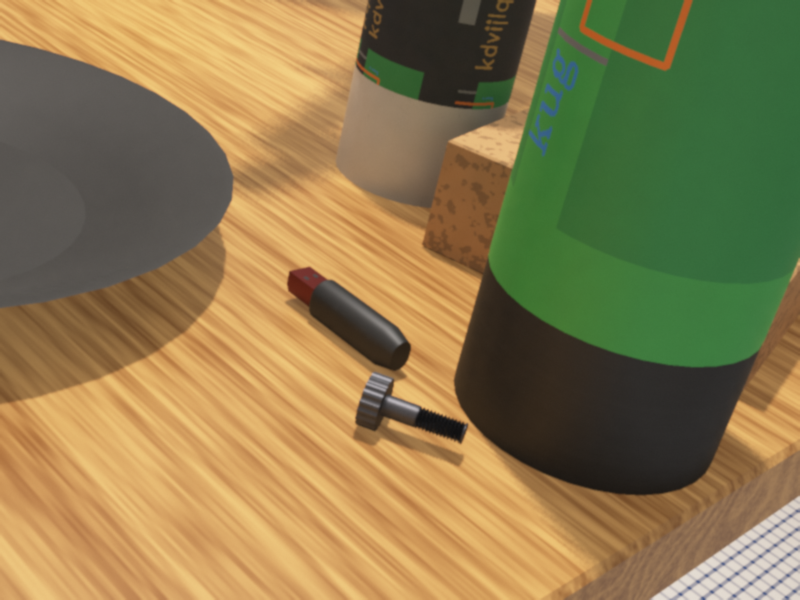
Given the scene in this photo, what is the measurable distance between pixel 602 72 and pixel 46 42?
31.7cm

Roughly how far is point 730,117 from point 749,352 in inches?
2.69

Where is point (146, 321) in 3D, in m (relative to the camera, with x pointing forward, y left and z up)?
(0.319, 0.070, -0.006)

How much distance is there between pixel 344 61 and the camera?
56.4 cm

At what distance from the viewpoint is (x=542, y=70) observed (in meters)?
0.28

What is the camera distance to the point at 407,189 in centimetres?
42.5

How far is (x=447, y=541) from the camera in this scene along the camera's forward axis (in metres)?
0.27

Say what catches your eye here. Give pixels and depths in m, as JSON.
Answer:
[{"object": "plug", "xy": [350, 318], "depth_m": 0.324}]

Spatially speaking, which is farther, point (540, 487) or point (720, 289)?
point (540, 487)

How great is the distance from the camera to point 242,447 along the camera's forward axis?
27.9 centimetres

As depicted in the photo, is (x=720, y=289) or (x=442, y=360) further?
(x=442, y=360)

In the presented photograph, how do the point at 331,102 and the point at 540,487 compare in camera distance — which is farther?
the point at 331,102

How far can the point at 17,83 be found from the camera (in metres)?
0.41

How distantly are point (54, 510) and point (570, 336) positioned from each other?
0.12 m

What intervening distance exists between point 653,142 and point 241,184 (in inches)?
7.66

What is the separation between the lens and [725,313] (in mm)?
273

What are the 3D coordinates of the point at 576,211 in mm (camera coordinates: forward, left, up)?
(269, -41, 21)

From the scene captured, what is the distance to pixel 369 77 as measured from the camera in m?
0.42
